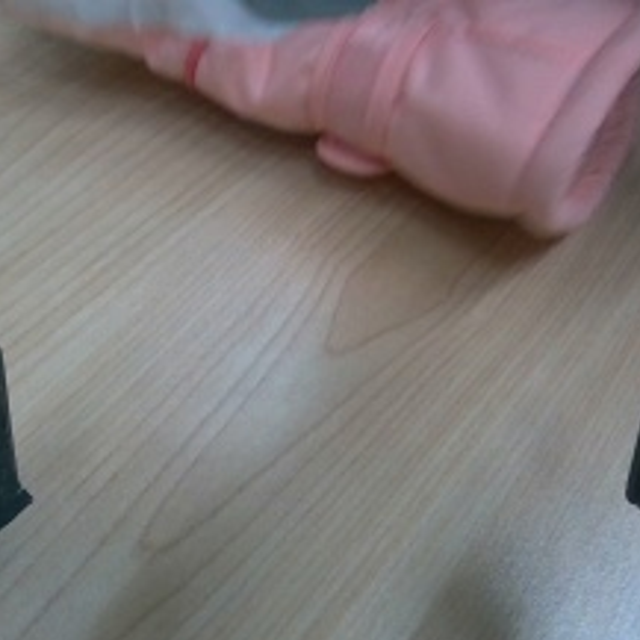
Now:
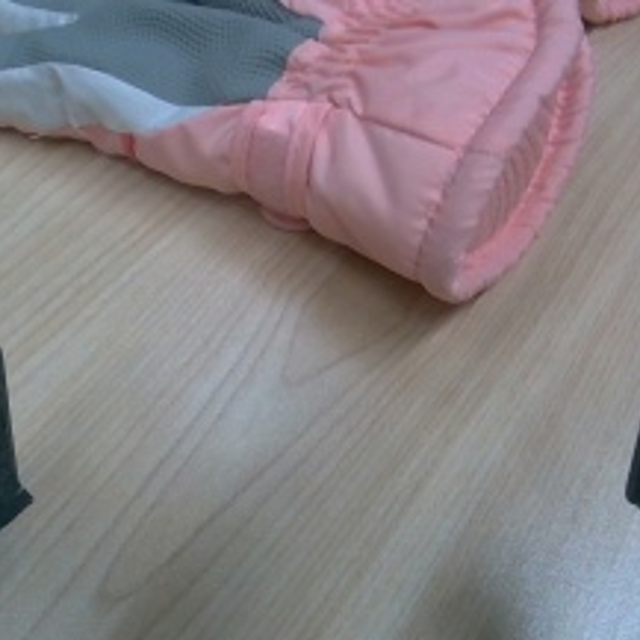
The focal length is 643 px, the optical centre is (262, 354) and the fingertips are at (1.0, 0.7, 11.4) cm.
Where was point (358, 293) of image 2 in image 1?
[417, 253]
